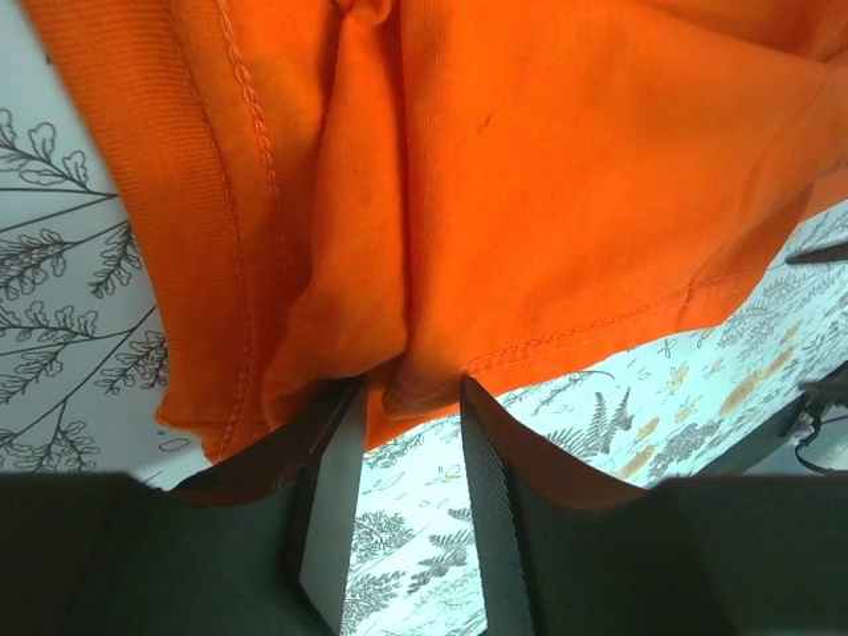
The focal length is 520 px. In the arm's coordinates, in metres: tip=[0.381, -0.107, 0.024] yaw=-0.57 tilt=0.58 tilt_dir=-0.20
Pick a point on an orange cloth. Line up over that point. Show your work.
Orange cloth: pixel (419, 192)
Spot straight below the gripper: (408, 385)
Error right in the image ≈ -0.005 m, after correcting for the viewing angle (in raw pixels, the point is right of the landing spot)
Error up in the image ≈ 0.065 m
Image right, in the arm's axes = (cos(yaw), sin(yaw)) = (cos(-0.57), sin(-0.57)) = (0.842, -0.540)
Image up, in the arm's axes = (-sin(yaw), cos(yaw)) = (0.540, 0.842)
Move = error right × image right + error up × image up = -0.005 × (0.842, -0.540) + 0.065 × (0.540, 0.842) = (0.031, 0.057) m
Goal = tip + move = (0.381, -0.107) + (0.031, 0.057) = (0.412, -0.050) m
Distance to move = √(0.031² + 0.057²) = 0.065 m
Lined up to begin with (within 0.02 m)? 0.065 ≥ 0.02, so no
